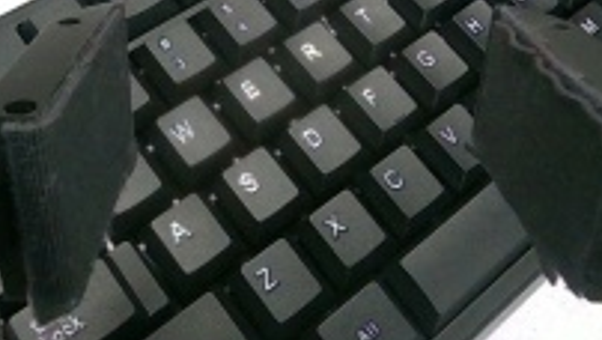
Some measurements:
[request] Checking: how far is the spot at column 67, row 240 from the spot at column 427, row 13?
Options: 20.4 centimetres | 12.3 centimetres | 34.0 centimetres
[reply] 12.3 centimetres
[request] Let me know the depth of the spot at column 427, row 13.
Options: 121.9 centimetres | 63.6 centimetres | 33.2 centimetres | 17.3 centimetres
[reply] 17.3 centimetres
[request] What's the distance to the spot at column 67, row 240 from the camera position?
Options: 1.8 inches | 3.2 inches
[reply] 3.2 inches
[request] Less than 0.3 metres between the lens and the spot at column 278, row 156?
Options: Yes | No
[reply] Yes
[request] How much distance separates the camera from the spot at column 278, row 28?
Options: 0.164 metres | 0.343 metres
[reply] 0.164 metres
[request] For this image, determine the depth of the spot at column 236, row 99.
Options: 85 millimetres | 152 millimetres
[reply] 152 millimetres
